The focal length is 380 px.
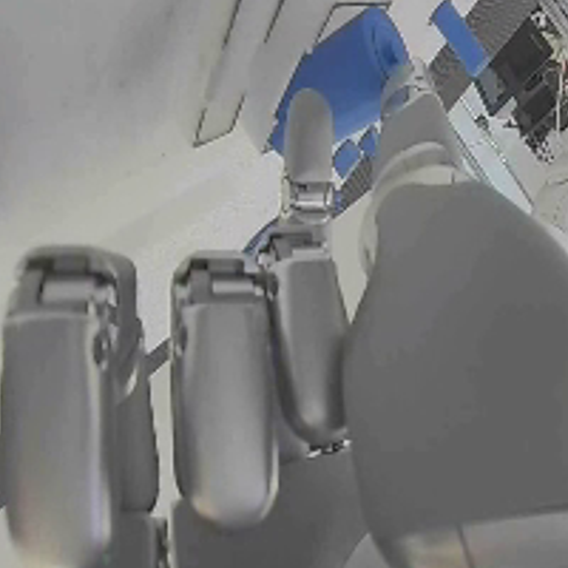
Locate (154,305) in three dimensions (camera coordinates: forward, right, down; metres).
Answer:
(0.274, -0.093, 0.014)

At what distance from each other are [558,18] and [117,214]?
137.0 centimetres

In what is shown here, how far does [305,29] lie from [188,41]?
0.129 ft

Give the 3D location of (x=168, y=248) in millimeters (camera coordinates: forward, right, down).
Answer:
(216, -65, -15)

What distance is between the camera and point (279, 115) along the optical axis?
0.149m

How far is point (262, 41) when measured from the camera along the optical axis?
4.45 inches

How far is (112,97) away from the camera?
0.342ft

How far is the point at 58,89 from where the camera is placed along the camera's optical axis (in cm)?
8.8

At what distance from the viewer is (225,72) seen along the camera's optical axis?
114 millimetres

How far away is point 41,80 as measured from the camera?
8.2 cm

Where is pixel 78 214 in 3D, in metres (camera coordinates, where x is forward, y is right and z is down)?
(0.133, -0.077, -0.018)

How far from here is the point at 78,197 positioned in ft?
0.415

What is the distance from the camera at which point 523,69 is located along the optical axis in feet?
4.527

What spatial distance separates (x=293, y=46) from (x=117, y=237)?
0.100 metres

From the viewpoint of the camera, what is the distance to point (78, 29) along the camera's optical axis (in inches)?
3.11

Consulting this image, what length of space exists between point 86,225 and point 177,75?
0.199 feet
